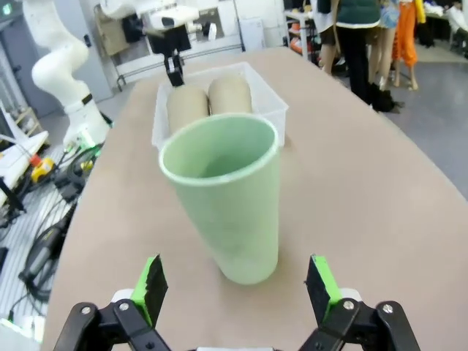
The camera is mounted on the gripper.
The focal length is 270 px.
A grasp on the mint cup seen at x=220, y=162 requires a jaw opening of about 7 cm.
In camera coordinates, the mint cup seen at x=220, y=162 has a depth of 23 cm.
